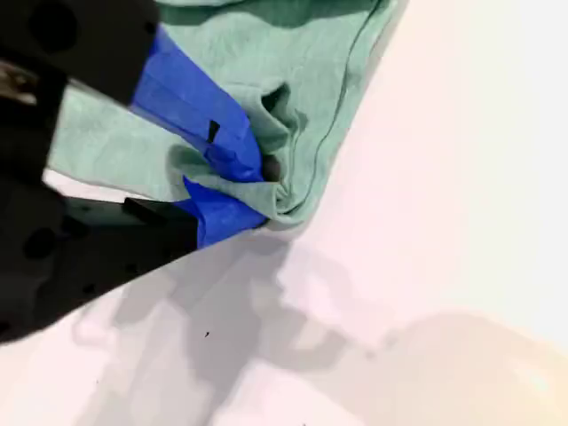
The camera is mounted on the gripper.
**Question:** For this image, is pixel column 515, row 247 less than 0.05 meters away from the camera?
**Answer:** Nope

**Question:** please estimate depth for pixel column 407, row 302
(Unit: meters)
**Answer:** 0.121

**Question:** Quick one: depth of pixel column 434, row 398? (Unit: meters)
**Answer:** 0.114

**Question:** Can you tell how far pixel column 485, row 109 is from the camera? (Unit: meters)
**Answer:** 0.119

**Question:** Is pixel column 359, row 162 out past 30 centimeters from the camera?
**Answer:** Nope

